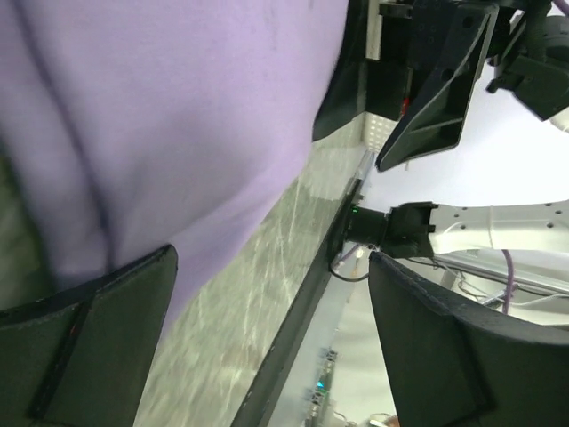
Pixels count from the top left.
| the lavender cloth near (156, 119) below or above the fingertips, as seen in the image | above |
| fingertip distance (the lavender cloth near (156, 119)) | 0.070m |
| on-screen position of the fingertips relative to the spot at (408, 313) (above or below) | above |
